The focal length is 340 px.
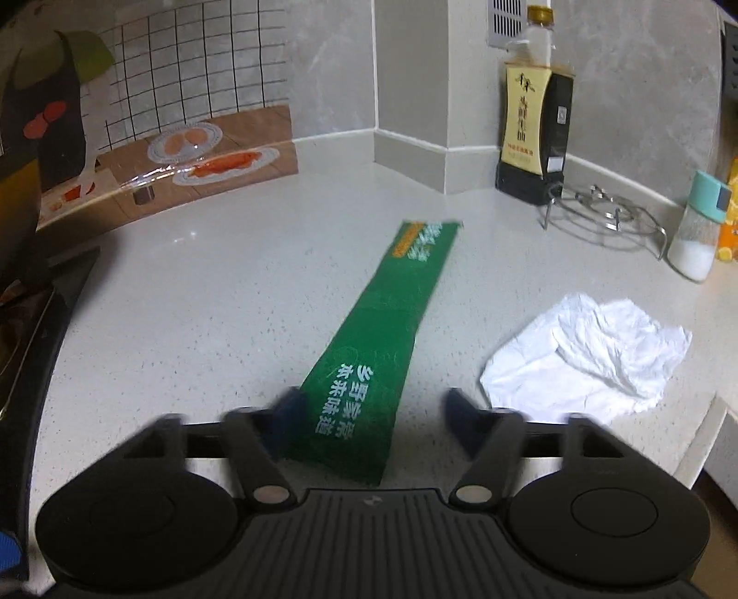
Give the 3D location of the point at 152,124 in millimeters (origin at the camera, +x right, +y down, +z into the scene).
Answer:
(-322, -273, 373)

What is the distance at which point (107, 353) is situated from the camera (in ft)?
0.68

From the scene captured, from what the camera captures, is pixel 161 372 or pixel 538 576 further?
pixel 161 372

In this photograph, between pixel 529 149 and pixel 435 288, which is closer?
pixel 435 288

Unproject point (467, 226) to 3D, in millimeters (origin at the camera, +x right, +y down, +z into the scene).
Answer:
(98, -89, 344)

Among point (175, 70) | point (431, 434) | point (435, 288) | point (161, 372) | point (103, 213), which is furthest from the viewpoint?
point (103, 213)

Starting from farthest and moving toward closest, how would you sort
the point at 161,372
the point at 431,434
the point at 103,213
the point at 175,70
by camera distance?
the point at 103,213 > the point at 175,70 > the point at 161,372 > the point at 431,434

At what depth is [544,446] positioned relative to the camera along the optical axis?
0.246ft

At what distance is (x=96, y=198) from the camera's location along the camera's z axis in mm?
380

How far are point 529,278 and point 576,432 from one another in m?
0.22

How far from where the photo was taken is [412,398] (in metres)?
0.18

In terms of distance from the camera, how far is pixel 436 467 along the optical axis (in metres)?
0.14

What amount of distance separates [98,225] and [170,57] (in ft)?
0.91

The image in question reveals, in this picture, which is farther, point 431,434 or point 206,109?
point 206,109

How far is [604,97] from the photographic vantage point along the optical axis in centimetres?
32.7

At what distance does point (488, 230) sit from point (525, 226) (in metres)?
0.05

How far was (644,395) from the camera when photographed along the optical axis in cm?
15.3

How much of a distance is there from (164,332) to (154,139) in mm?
357

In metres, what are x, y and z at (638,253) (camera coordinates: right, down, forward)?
(0.301, -0.065, 0.302)

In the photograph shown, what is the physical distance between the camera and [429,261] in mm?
254

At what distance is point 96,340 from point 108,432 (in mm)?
108

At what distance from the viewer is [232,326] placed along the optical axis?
0.748 feet

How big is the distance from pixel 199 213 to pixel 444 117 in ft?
1.14
